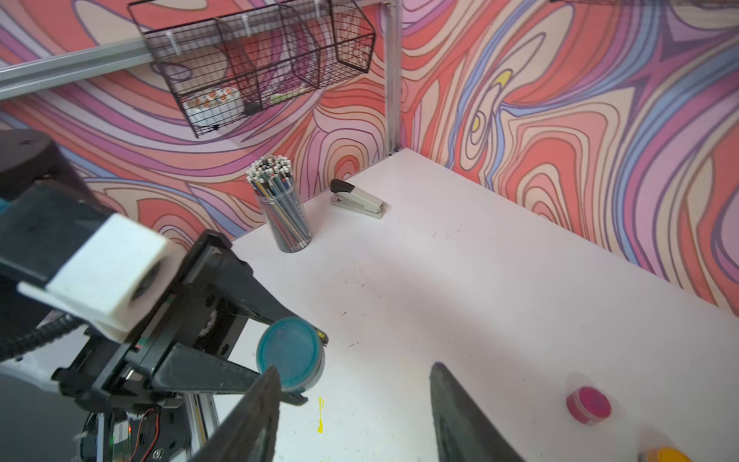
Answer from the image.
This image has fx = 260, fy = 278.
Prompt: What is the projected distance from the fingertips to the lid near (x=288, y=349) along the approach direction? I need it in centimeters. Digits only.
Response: 3.3

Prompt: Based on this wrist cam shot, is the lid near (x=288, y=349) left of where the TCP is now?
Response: yep

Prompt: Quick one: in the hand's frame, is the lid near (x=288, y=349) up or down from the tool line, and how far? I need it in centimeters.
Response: down by 2.5

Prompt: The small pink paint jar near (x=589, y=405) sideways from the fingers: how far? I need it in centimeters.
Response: right by 28.0

